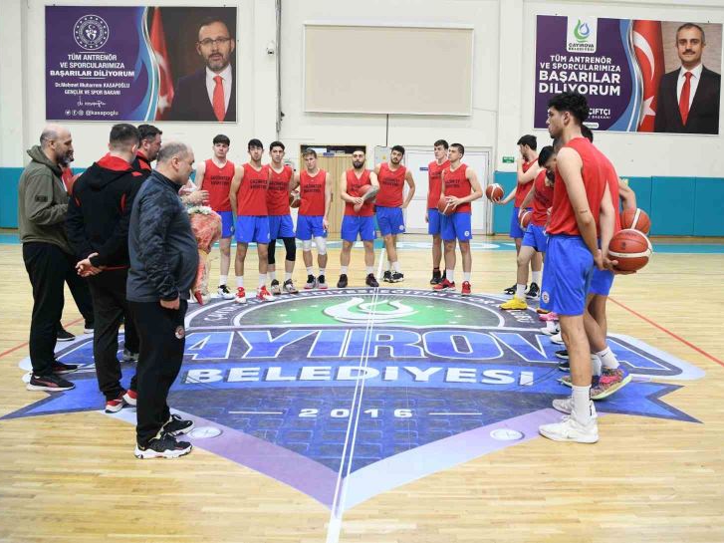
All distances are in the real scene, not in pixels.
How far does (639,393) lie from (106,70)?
17.0 metres

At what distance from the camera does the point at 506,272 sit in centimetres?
1218

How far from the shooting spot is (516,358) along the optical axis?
20.7 ft

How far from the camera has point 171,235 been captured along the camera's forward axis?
4056 mm

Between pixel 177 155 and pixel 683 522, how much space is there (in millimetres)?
3124

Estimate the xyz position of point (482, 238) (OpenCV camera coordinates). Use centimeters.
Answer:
(314, -86, 1902)

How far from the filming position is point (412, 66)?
18780mm

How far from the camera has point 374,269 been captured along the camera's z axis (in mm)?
12284

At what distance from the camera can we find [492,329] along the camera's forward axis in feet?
24.4

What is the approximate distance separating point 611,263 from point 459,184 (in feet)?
18.2

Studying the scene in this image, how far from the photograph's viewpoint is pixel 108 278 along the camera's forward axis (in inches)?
187

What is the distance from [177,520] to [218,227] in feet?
15.4

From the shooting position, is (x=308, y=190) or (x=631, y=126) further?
(x=631, y=126)

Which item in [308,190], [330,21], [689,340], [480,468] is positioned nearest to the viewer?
[480,468]

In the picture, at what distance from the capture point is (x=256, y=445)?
420cm

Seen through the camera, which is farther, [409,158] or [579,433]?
[409,158]

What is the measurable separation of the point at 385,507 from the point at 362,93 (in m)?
16.5

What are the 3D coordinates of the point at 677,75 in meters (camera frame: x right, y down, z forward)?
(8.18, -5.09, 18.99)

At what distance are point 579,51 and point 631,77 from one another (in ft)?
5.00

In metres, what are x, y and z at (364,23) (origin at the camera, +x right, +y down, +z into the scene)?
(0.08, -6.34, 18.64)

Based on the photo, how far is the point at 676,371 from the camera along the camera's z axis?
6082mm

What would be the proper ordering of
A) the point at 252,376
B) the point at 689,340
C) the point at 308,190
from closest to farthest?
the point at 252,376 < the point at 689,340 < the point at 308,190
